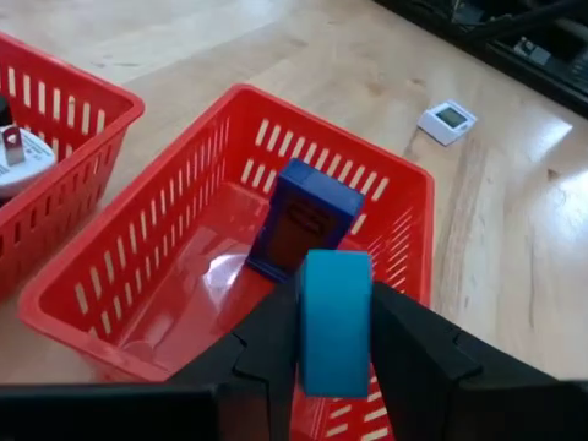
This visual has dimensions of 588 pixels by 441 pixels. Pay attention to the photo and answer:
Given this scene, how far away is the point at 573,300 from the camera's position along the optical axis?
0.946 feet

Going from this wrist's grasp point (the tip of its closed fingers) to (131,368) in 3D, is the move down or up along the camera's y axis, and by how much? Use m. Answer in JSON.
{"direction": "down", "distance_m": 0.019}

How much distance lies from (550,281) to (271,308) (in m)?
0.287

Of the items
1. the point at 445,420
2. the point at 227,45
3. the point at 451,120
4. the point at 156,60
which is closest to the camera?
the point at 445,420

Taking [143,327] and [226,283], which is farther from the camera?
[226,283]

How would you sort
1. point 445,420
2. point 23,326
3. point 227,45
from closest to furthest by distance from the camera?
point 445,420, point 23,326, point 227,45

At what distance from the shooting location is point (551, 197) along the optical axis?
0.386m

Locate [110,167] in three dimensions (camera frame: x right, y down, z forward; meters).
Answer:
(-0.082, -0.024, 0.176)

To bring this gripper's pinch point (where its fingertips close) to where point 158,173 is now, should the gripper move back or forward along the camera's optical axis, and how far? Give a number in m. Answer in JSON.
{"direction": "forward", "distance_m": 0.035}

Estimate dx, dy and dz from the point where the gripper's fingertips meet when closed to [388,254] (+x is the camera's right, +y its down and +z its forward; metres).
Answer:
(0.036, -0.004, 0.082)

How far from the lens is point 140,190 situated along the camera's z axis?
136 millimetres

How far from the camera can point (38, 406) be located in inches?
1.38

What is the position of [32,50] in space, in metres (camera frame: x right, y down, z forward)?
(-0.113, -0.073, 0.169)

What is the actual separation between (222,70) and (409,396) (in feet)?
0.995

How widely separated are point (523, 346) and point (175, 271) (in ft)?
0.685

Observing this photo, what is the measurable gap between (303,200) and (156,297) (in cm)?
7.9

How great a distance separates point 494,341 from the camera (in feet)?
0.765

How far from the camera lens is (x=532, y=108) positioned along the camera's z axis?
1.799 ft

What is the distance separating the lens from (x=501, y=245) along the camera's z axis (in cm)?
30.2

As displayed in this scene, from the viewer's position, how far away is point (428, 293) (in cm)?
14.4

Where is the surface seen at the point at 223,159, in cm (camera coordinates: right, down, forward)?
(-3.8, -3.3, 21.6)

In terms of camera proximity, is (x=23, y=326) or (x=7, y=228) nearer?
(x=7, y=228)

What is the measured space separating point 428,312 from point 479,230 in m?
0.250

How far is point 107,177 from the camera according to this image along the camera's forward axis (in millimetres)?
181

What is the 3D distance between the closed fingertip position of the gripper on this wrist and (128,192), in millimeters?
76

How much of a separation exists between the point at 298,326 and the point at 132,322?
102mm

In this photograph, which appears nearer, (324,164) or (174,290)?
(174,290)
